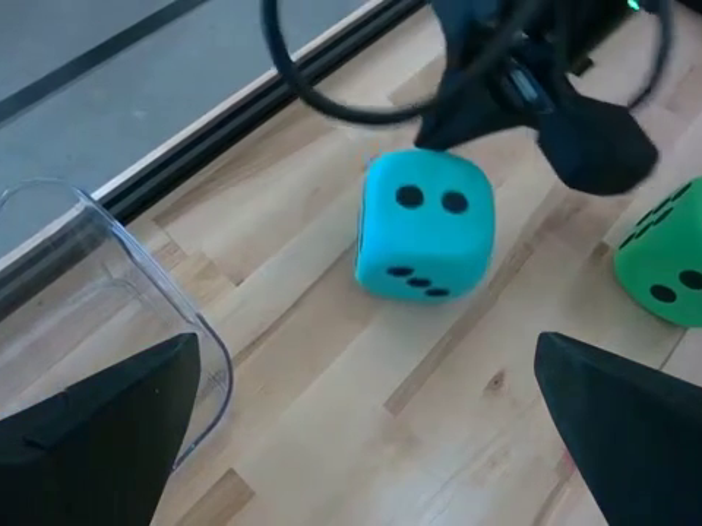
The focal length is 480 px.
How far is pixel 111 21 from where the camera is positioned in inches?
61.48

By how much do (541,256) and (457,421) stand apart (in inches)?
5.89

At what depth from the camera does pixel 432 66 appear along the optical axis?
17.83 inches

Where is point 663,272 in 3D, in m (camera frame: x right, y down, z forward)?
(0.215, 0.007, 0.336)

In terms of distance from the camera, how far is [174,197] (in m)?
0.37

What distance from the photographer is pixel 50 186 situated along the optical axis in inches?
50.36

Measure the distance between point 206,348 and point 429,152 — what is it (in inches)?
7.84

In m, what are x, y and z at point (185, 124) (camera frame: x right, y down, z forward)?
(-0.501, -0.416, 1.402)

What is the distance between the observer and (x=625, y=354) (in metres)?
0.35

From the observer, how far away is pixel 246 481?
290 mm

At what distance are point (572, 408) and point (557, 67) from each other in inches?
8.27

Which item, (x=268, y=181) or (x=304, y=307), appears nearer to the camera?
(x=304, y=307)

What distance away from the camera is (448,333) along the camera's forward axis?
34.5 cm

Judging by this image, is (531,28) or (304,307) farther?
(304,307)

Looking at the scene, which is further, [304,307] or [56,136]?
[56,136]

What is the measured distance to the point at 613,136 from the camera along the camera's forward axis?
228 millimetres

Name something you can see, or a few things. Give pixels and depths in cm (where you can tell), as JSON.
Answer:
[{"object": "clear plastic cup", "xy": [106, 306]}, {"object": "teal die", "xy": [424, 224], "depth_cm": 28.8}]

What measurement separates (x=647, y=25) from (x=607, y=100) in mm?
127
